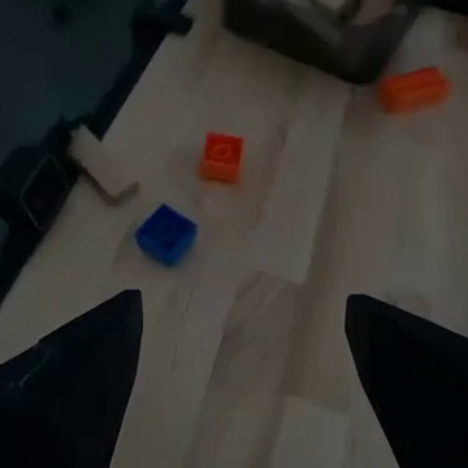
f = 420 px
1. Interpolating halfway from the small red-orange block at (224, 147) toward the wooden block at (117, 183), is the new point to the right or left of where you started?
left
2. Starting from the middle of the photo, should the arm slide left or right to touch the wooden block at (117, 183)?
left
3. A scanner reads this picture one horizontal line at a time, beginning with the top line. Which of the small blue block at (167, 233) or the small red-orange block at (224, 147) does it reach first?
the small red-orange block
